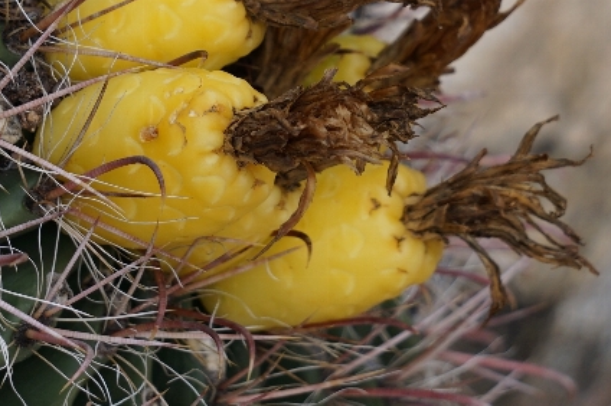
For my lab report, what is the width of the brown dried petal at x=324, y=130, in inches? 0.6 inches
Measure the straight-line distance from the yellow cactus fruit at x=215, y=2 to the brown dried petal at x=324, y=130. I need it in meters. 0.036 meters
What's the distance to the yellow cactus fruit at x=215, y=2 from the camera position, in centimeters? 33.1 centimeters
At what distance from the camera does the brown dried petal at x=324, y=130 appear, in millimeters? 313 millimeters
